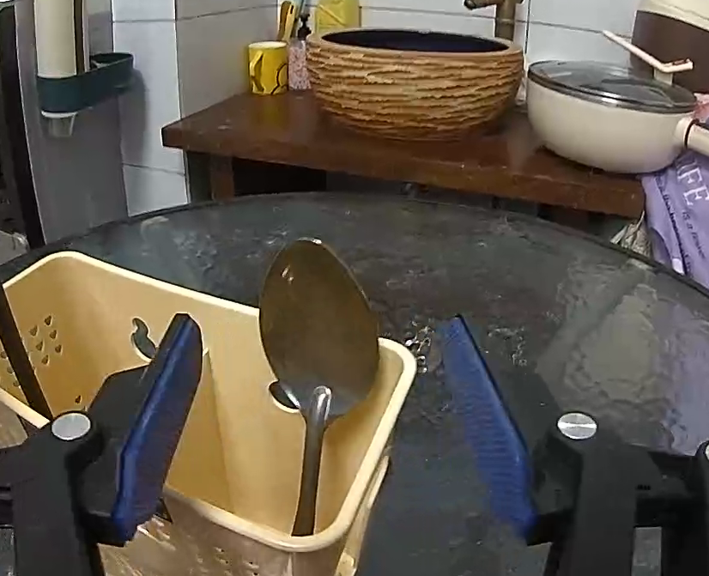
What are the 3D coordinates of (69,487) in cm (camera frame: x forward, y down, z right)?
(6.5, 3.1, -4.0)

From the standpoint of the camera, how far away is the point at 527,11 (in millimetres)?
962

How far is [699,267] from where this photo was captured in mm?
607

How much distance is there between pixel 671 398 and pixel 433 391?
0.592ft

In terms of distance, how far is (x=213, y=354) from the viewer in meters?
0.180

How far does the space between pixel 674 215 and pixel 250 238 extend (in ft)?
1.866

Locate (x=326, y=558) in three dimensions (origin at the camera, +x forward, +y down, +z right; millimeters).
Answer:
(108, 61, -5)

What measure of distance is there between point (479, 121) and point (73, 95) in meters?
0.653

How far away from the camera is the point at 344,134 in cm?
83.3

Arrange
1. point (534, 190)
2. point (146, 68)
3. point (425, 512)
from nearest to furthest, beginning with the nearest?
point (425, 512) < point (534, 190) < point (146, 68)

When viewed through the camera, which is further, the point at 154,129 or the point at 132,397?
the point at 154,129

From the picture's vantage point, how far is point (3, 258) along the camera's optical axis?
84.7 cm

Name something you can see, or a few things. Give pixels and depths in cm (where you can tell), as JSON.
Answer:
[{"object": "worktop", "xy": [622, 319], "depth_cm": 42.0}, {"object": "beige plastic utensil holder", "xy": [184, 457]}, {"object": "spoon", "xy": [319, 328], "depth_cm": 14.6}]

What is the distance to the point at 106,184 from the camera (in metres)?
0.976

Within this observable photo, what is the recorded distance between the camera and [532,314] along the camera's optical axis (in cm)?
43.0

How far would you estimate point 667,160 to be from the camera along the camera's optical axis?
25.90 inches

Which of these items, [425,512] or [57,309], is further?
[425,512]

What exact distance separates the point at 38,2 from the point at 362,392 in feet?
2.685
